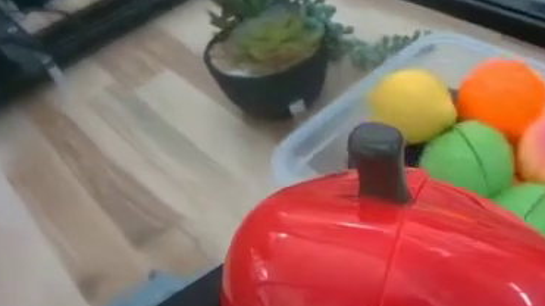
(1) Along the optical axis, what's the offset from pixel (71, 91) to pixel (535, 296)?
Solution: -18.4 inches
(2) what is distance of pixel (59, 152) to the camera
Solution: 17.8 inches
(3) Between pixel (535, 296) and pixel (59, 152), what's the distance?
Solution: 17.9 inches
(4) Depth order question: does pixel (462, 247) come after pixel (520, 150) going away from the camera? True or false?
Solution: false
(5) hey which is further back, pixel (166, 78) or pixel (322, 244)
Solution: pixel (166, 78)
